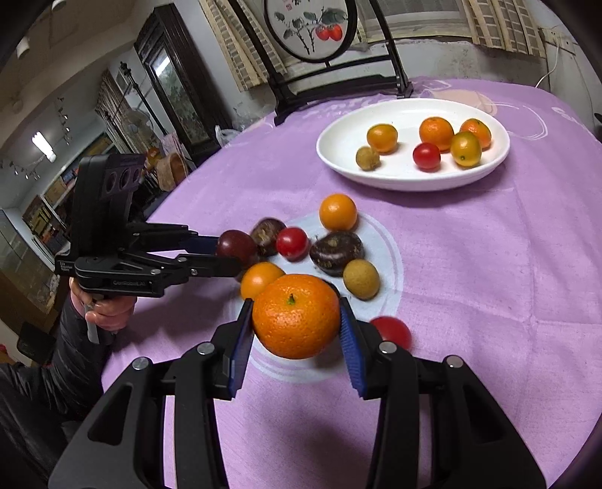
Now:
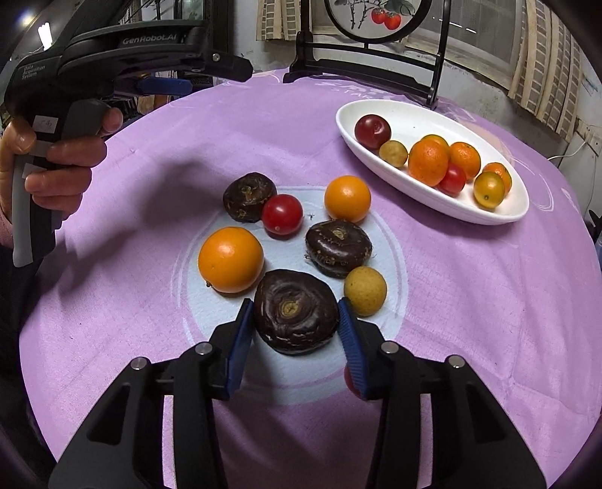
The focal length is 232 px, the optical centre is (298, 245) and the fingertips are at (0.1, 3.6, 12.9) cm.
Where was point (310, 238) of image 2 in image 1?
[311, 253]
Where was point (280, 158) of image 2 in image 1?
[285, 198]
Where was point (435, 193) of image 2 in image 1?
[408, 178]
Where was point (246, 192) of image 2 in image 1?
[262, 234]
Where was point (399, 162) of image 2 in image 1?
[370, 165]
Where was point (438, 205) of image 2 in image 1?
[417, 186]
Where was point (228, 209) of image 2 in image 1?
[255, 251]
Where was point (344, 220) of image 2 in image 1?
[337, 231]
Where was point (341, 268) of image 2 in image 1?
[339, 267]
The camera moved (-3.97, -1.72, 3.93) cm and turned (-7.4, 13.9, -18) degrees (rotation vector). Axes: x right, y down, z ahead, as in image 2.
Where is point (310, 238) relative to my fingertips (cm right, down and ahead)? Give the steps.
Same point in image 1: (311, 253)
Lens distortion: small
Corrected for the turn = (311, 253) rotated by (7.4, -13.9, 18) degrees = (257, 218)
Parallax in x = 257 - 310 = -53 px
Pixels from centre = 257 - 298 = -41 px
Depth = (focal length · move right - pixels from centre · move ahead) / parallax = (232 · (-3.97) - (-41) · 3.93) / (-53) = (-921.04 - (-161.13)) / (-53) = -759.91 / (-53) = 14.3 cm
Right of the camera = (x - centre x) · depth / focal length = (310 - 298) · 14.3 / 232 = 0.7 cm
Down from the camera = (y - centre y) · depth / focal length = (238 - 245) · 14.3 / 232 = -0.4 cm
From the fingertips = (right, down, depth) - fingertips = (0.7, -0.4, 14.3) - (0.1, 3.6, 12.9) = (0.6, -4.0, 1.4) cm
Would the fingertips close on that exact spot? no
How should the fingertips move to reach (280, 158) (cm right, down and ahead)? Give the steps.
Same point in image 1: (285, 198)
Lens distortion: small
Corrected for the turn = (285, 198) rotated by (7.4, -13.9, 18) degrees = (248, 153)
Parallax in x = 248 - 280 = -32 px
Pixels from centre = 248 - 298 = -50 px
Depth = (focal length · move right - pixels from centre · move ahead) / parallax = (232 · (-3.97) - (-50) · 3.93) / (-32) = (-921.04 - (-196.5)) / (-32) = -724.54 / (-32) = 22.6 cm
Right of the camera ≈ -1.9 cm
Down from the camera ≈ -9.0 cm
From the fingertips = (right, down, depth) - fingertips = (-1.9, -9.0, 22.6) - (0.1, 3.6, 12.9) = (-2.0, -12.6, 9.7) cm
Would the fingertips close on that exact spot? no
